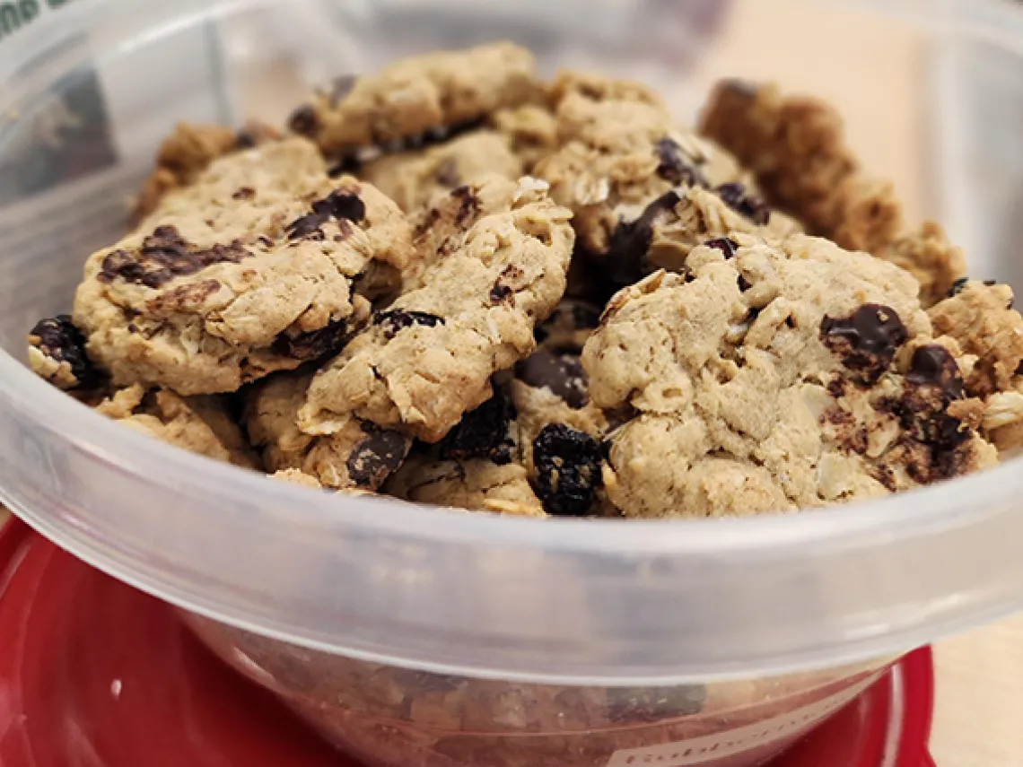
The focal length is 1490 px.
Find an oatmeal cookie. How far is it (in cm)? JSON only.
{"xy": [776, 384], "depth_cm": 22.7}
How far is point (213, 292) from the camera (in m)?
0.233
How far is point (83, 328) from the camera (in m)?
0.241
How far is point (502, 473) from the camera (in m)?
0.239
